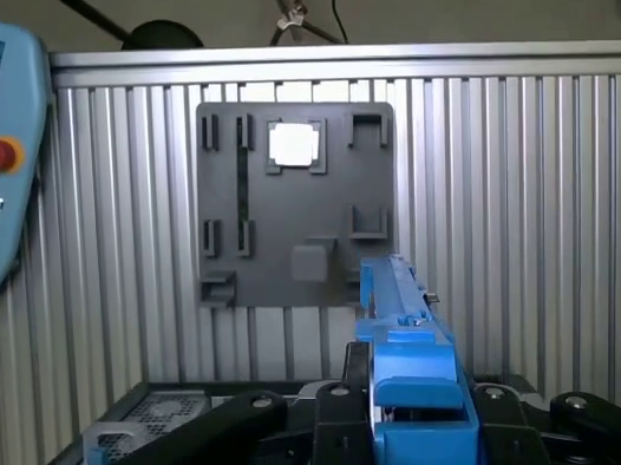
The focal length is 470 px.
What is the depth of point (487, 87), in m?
0.510
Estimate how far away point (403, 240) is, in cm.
50.3
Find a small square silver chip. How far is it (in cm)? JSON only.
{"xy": [293, 144], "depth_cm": 48.1}
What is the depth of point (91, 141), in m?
0.496
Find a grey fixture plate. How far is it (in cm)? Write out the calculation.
Position in the image: (295, 203)
Edges: (294, 103), (294, 306)
Apparent span = 306 - 103 = 203 px
Real span ~ 21.3 cm
Depth = focal length * real span / apparent span = 470 * 21.3 / 203 = 49.3 cm
